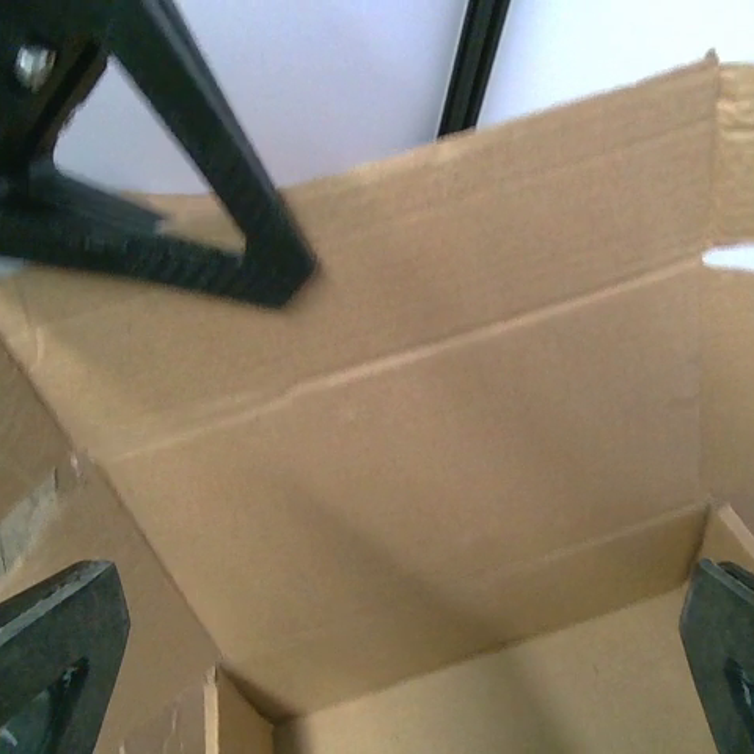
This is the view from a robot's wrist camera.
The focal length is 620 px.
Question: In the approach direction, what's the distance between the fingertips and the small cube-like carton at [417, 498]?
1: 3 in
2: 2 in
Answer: 1

